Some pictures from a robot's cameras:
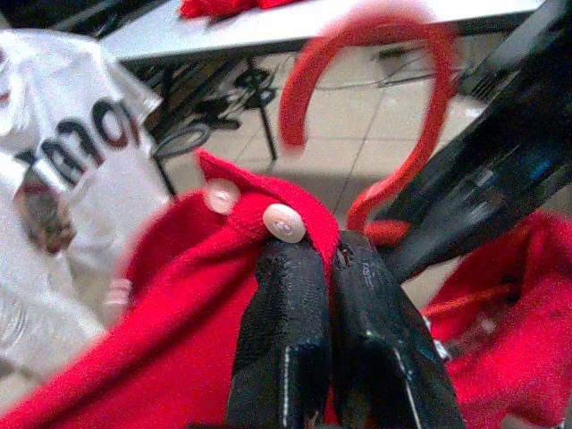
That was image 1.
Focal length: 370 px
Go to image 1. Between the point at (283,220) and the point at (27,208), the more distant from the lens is the point at (27,208).
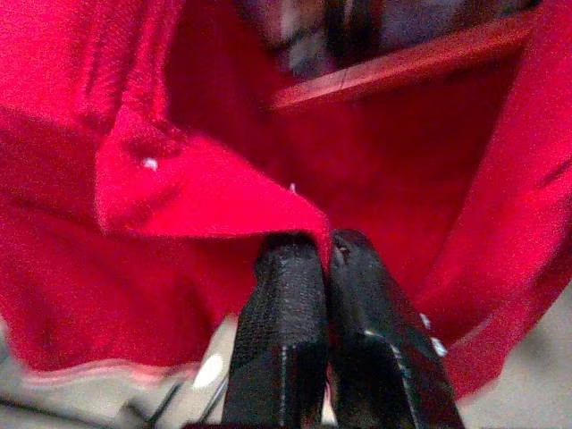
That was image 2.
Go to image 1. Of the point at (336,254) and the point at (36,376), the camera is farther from the point at (36,376).
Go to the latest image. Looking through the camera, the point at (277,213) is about 7 cm away.
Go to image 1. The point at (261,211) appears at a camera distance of 9 cm.
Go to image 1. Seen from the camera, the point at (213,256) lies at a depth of 10 cm.
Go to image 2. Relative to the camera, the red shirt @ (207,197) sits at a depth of 8 cm.
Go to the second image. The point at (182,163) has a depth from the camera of 8 cm.
